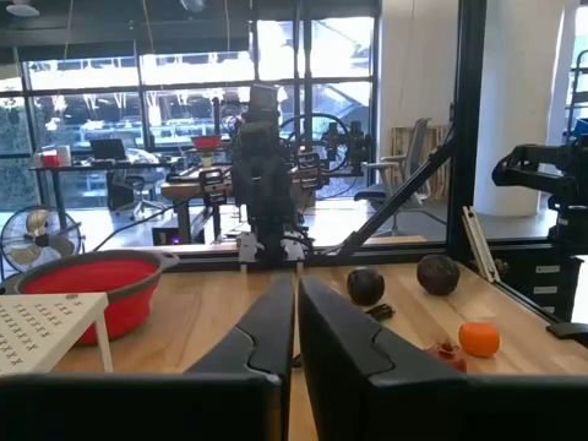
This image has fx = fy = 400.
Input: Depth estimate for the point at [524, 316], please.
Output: Estimated at 0.57 m.
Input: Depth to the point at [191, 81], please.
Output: Roughly 3.86 m from the viewpoint.
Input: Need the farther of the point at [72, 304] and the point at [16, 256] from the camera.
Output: Probably the point at [16, 256].
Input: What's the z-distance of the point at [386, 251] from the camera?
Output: Maybe 0.83 m.
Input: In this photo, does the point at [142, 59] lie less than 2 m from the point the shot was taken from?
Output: No
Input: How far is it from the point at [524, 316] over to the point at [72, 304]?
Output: Straight line: 0.57 m.
